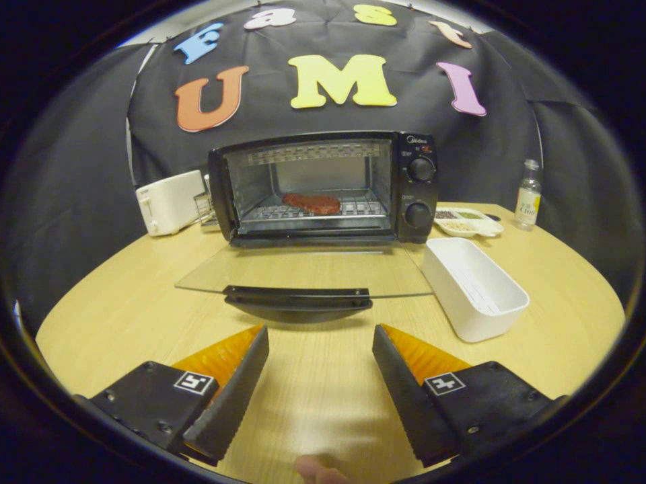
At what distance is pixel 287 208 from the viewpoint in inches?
15.81

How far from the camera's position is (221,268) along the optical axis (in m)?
0.308

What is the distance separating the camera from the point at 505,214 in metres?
0.456

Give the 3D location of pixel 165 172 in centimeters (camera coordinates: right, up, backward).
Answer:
(-61.1, 31.3, -62.8)

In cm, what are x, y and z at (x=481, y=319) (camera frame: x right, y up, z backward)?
(12.9, -7.2, -12.9)

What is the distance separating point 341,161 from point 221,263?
0.367 meters

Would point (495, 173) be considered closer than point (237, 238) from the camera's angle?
No

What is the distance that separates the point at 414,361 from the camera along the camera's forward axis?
9.0 centimetres

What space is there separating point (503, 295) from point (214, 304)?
0.329m

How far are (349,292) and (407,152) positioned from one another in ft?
0.749

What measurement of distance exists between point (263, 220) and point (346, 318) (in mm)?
232

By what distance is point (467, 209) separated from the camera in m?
0.452

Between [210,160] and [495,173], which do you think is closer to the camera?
[210,160]

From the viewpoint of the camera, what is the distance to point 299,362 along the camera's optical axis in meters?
0.156

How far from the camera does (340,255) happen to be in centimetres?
32.7

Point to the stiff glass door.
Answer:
(305, 272)

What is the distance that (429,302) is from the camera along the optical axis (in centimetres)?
21.2

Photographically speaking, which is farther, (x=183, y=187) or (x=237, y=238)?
(x=183, y=187)
